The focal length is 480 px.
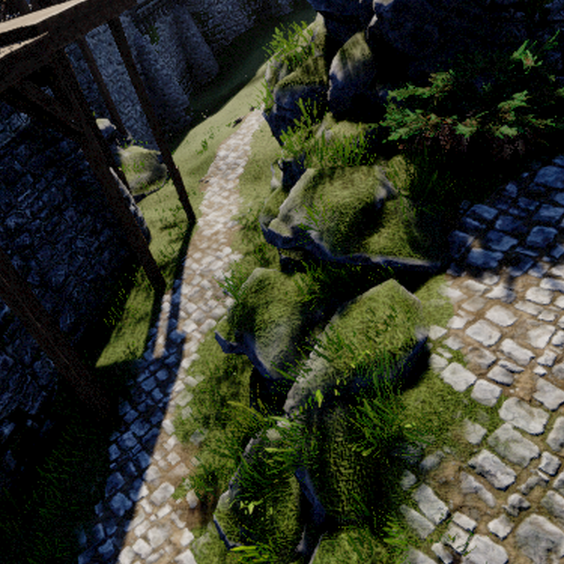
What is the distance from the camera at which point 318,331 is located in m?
6.93

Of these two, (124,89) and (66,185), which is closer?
(66,185)

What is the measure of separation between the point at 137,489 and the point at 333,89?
8.11 m

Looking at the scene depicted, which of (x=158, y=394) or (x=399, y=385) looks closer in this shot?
(x=399, y=385)

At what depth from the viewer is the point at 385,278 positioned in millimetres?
7036

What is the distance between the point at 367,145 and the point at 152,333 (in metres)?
6.18

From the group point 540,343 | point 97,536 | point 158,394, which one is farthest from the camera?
point 158,394

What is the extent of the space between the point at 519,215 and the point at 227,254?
7.12m

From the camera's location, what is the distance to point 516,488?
428 centimetres

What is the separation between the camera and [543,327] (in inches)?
212

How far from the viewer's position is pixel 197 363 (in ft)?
31.9

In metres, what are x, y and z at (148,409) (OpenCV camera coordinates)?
(-2.59, 2.49, 9.01)

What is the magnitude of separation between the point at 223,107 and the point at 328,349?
26.4 m

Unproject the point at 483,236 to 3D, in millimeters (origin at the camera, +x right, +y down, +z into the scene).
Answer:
(2729, -576, 6700)

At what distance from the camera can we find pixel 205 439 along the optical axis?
8.18m

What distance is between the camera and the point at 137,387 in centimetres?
959

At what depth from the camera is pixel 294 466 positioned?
5.22m

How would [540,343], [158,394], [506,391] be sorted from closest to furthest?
[506,391]
[540,343]
[158,394]

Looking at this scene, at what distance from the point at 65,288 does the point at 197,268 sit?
10.3 feet

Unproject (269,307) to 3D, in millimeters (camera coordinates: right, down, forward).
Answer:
(-201, 437, 7544)

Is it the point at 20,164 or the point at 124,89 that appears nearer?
the point at 20,164

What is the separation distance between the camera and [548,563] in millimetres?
3837

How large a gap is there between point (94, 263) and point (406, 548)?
10.4 meters
